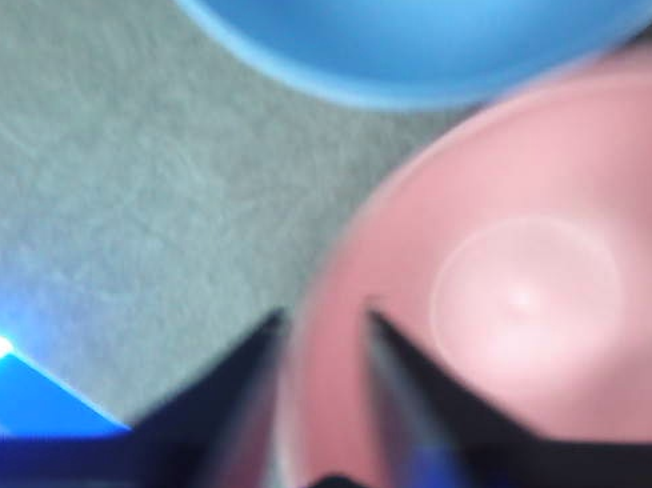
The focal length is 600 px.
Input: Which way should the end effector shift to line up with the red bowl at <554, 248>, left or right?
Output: right
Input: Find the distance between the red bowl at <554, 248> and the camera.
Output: 181mm
